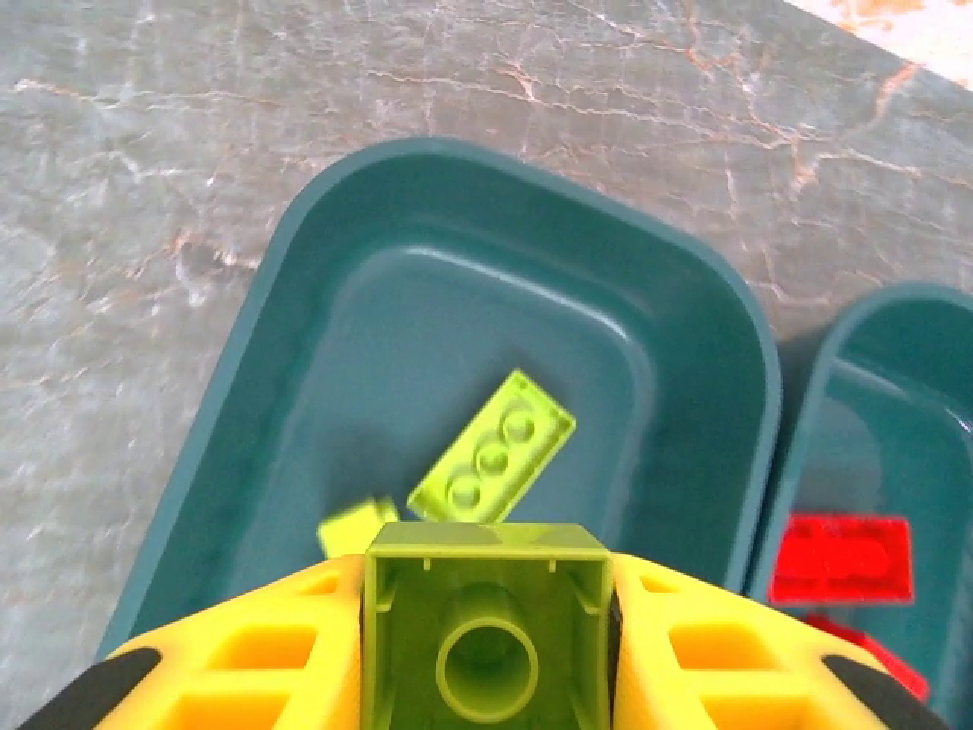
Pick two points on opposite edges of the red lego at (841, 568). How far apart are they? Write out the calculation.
True span ≈ 3.4 cm
Endpoints: (841, 514), (841, 601)
Apparent span = 601 − 514 = 87 px
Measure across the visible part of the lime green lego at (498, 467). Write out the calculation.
True span ≈ 3.2 cm
Endpoints: (459, 435), (526, 490)
Apparent span = √((526 − 459)² + (490 − 435)²) = 87 px
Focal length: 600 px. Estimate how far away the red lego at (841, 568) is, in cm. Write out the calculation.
Depth = focal length × true span / apparent span = 600 × 3.4 / 87 = 23.4 cm
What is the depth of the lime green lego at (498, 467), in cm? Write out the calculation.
Depth = focal length × true span / apparent span = 600 × 3.2 / 87 = 22.1 cm
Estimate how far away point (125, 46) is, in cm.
22.8
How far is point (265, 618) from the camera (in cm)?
7.0
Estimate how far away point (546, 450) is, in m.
0.226
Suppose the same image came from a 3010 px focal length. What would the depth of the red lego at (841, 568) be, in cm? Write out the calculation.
Depth = focal length × true span / apparent span = 3010 × 3.4 / 87 = 117.6 cm
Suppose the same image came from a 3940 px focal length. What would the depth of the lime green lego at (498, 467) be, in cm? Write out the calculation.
Depth = focal length × true span / apparent span = 3940 × 3.2 / 87 = 144.9 cm
